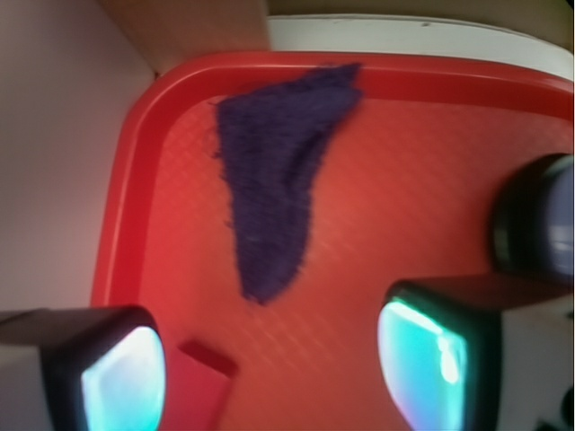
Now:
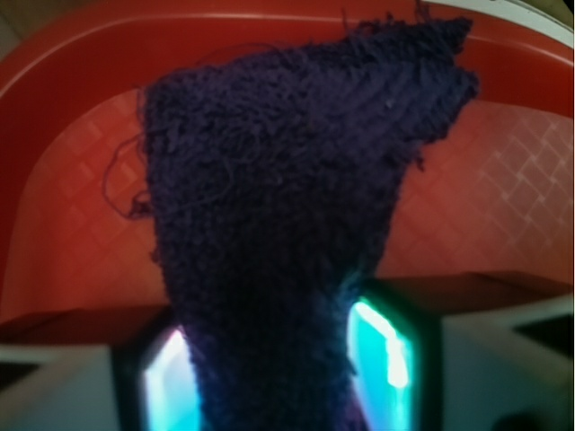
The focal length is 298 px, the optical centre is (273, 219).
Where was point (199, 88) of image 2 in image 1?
[240, 105]
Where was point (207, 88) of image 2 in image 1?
[243, 105]
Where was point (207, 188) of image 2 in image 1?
[242, 145]
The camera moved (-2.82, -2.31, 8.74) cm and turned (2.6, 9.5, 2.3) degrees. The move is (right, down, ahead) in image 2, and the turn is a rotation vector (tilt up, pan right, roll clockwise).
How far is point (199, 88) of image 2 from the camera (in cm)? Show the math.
Same point in image 1: (240, 105)
Lens distortion: small
Without the rotation = (240, 105) rotated by (-2.6, -9.5, -2.3) degrees = (185, 119)
Disparity in y = 119 − 88 = 31 px
Pixels from centre = 119 − 219 = -100 px
Depth = (focal length × move down − pixels from centre × move ahead) / disparity = (298 × (-2.31) − (-100) × 8.74) / 31 = (-688.38 − (-874)) / 31 = 185.62 / 31 = 6.0 cm
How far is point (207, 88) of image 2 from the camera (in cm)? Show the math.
Same point in image 1: (243, 105)
Lens distortion: small
Without the rotation = (243, 105) rotated by (-2.6, -9.5, -2.3) degrees = (188, 119)
Disparity in y = 119 − 88 = 31 px
Pixels from centre = 119 − 219 = -100 px
Depth = (focal length × move down − pixels from centre × move ahead) / disparity = (298 × (-2.31) − (-100) × 8.74) / 31 = (-688.38 − (-874)) / 31 = 185.62 / 31 = 6.0 cm
